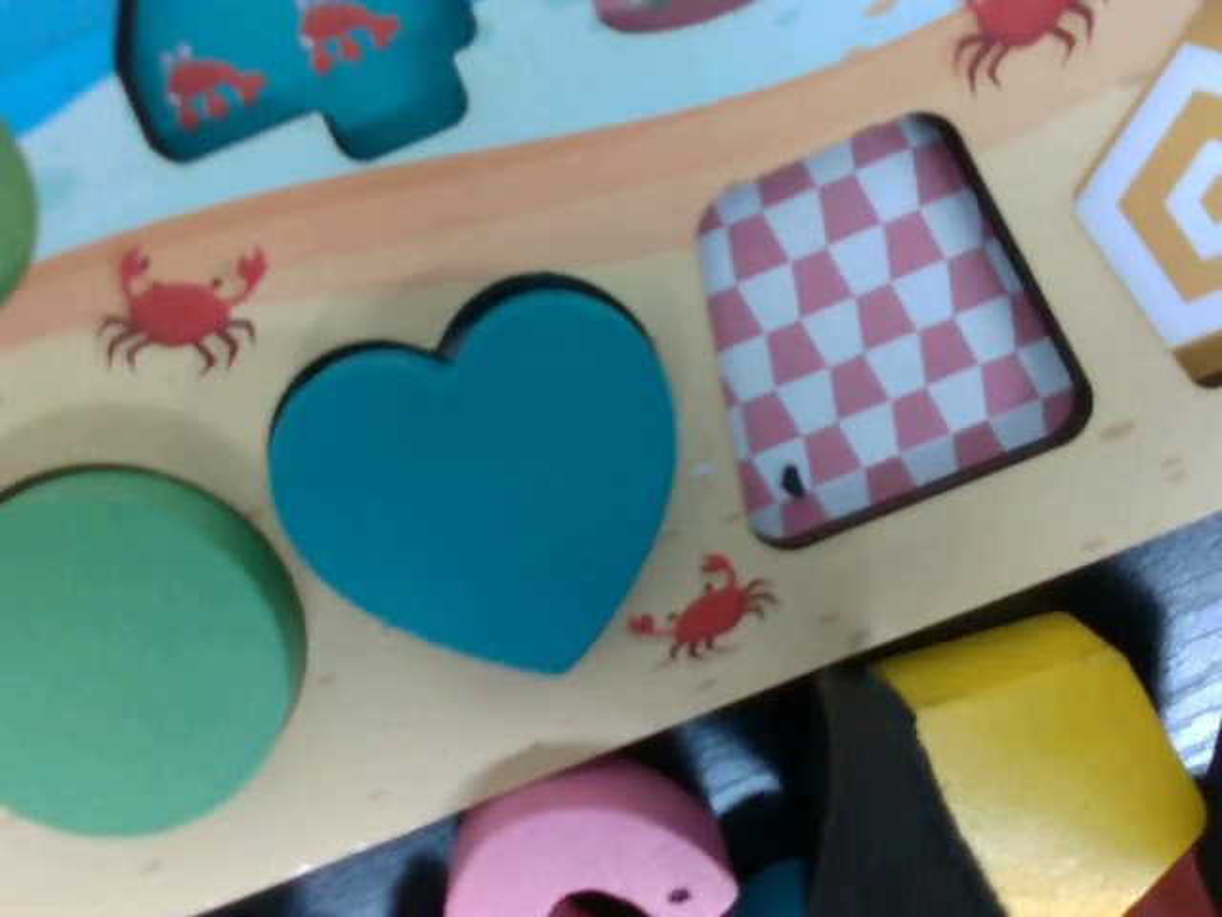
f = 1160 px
- How far off is the green circle near (125, 650) from the teal heart near (476, 478) in cm?
- 3.5 cm
- How much is the width of the teal heart in cm?
- 3.4 cm
